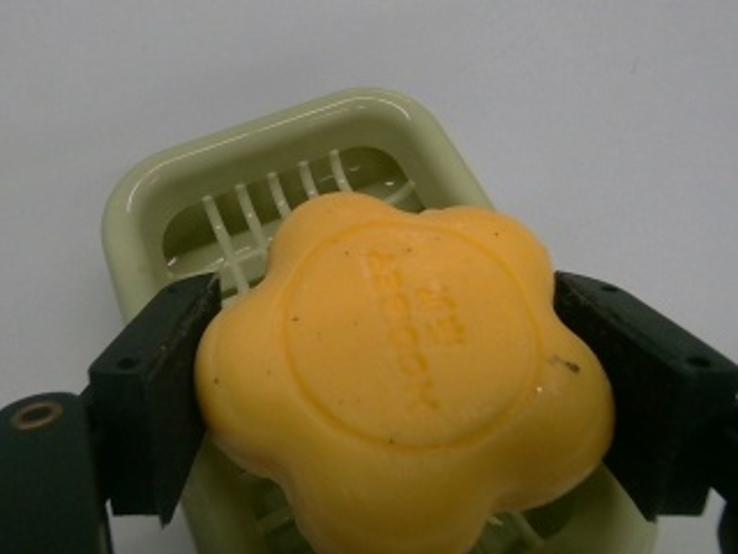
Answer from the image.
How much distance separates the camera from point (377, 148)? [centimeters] 13.4 cm, roughly.
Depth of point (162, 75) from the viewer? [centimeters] It's roughly 16.3 cm from the lens.
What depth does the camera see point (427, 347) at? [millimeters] About 68 mm.
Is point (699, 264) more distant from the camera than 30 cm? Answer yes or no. No.
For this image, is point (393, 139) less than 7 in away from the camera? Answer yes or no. Yes.
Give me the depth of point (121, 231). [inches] 4.3 in.
